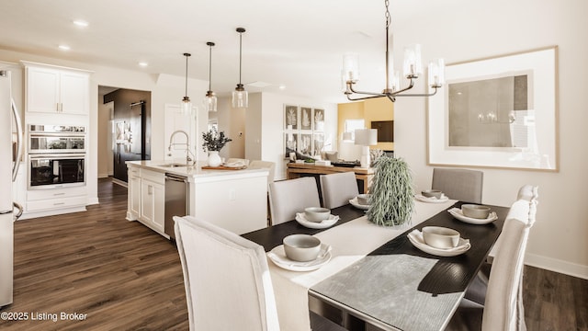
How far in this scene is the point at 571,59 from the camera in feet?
8.50

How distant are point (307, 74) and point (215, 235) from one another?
5845 millimetres

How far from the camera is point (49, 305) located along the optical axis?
212 cm

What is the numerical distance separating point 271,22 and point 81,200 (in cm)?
433

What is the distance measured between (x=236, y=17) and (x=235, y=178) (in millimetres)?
1895

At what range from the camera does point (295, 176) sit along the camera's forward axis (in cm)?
594

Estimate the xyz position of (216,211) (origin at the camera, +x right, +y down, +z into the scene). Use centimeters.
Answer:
(-82, 48, 311)

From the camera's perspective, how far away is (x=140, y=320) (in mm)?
1957

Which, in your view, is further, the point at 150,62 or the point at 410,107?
the point at 150,62

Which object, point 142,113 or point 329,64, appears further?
point 142,113

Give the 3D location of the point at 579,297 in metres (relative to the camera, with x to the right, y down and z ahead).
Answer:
(2.17, 1.01, 2.25)

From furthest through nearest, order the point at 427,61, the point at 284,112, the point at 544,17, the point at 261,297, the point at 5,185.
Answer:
the point at 284,112
the point at 427,61
the point at 544,17
the point at 5,185
the point at 261,297

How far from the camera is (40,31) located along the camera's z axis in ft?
12.8

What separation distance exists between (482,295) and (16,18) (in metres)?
5.28

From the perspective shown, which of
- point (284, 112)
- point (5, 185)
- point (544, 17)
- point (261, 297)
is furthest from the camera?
point (284, 112)

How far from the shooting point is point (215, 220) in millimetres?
3117

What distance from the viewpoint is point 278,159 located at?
8.93m

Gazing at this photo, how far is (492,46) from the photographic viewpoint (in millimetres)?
2963

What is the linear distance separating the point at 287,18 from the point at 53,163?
431 centimetres

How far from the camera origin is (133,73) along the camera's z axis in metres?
6.07

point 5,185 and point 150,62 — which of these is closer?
point 5,185

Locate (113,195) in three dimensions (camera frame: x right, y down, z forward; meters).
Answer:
(-3.97, 0.66, 6.48)

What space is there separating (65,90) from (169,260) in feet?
12.5
